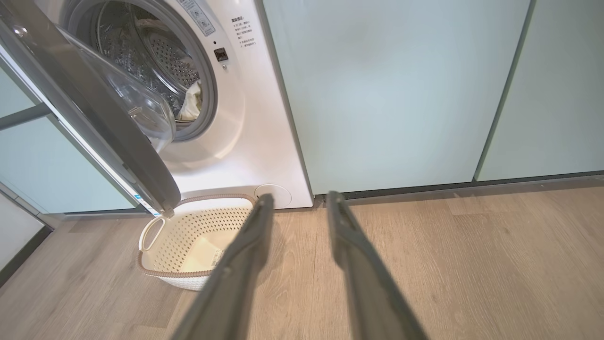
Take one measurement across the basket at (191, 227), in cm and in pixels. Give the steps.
True size ≈ 23.9 cm
Opposite edges: (159, 278), (213, 195)
Size in the image = sqrt((213 - 159)^2 + (278 - 195)^2) = 99 px
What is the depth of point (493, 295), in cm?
44.4
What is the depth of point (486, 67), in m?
0.393
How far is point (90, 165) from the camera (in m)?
0.661
